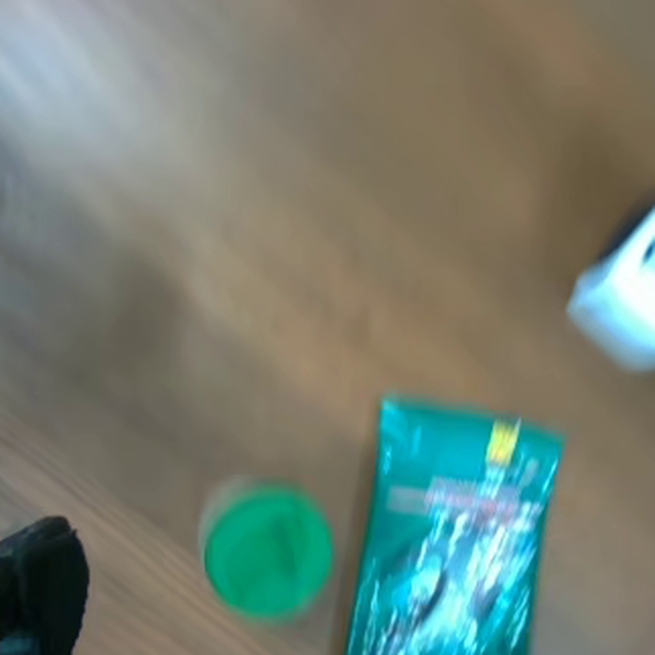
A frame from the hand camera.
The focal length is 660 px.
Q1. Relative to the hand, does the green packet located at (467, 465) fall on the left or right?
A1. right

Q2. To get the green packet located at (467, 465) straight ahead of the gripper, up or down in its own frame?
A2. down

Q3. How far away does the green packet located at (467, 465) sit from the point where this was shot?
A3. approx. 44.5 centimetres

